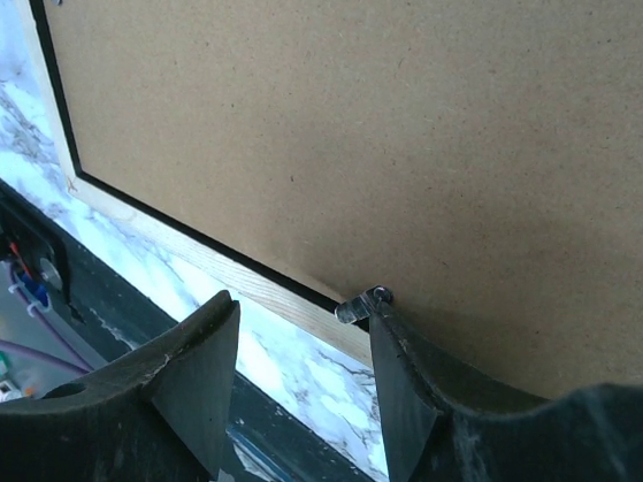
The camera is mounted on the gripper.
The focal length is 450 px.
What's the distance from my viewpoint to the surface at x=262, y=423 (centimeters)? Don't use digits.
Twenty-seven centimetres.
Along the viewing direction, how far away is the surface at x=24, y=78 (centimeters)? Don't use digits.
Twenty-seven centimetres.
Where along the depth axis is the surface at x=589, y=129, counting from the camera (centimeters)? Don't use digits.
Ten centimetres.
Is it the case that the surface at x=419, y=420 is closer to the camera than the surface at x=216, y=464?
Yes.
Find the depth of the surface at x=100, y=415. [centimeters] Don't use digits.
Six centimetres.
